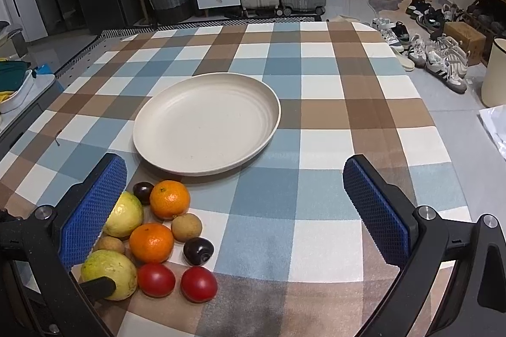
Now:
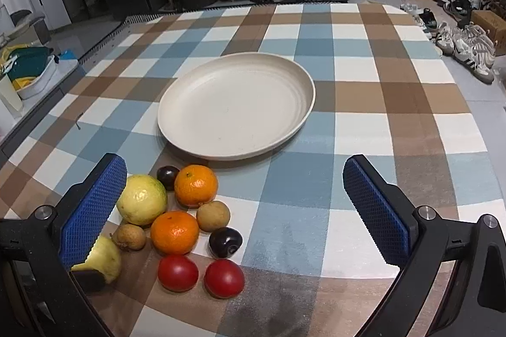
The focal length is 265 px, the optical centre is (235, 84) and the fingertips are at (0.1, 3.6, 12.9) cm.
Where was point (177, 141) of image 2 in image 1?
[151, 157]
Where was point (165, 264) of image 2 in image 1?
[144, 272]
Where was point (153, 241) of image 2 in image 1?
[132, 251]
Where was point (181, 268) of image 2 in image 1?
[159, 275]
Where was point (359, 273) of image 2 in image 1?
[326, 278]
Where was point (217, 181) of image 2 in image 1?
[190, 195]
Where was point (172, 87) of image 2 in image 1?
[147, 106]
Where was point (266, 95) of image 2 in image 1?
[235, 114]
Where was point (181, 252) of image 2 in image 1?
[158, 260]
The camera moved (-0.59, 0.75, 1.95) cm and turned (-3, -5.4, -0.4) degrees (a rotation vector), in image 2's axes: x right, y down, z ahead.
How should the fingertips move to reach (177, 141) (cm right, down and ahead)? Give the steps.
Same point in image 1: (151, 157)
Lens distortion: small
With the camera's turn undone = (151, 157) rotated by (3, 5.4, 0.4) degrees = (178, 140)
Parallax in x = 178 - 177 = 1 px, too small to triangulate
Depth by eye: about 29.7 cm
Right of the camera: about -6.7 cm
Down from the camera: about 6.5 cm
Offset = (right, down, depth) - fingertips = (-6.7, 6.5, 29.7) - (0.1, 3.6, 12.9) = (-6.8, 2.9, 16.8) cm
Between the fingers? no
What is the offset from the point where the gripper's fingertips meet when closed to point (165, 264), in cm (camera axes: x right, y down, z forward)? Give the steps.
Same point in image 1: (144, 272)
Lens distortion: too large to triangulate
Depth by eye: about 16.2 cm
Right of the camera: about -5.3 cm
Down from the camera: about 13.7 cm
Offset = (right, down, depth) - fingertips = (-5.3, 13.7, 16.2) - (0.1, 3.6, 12.9) = (-5.4, 10.1, 3.3) cm
Between the fingers? no
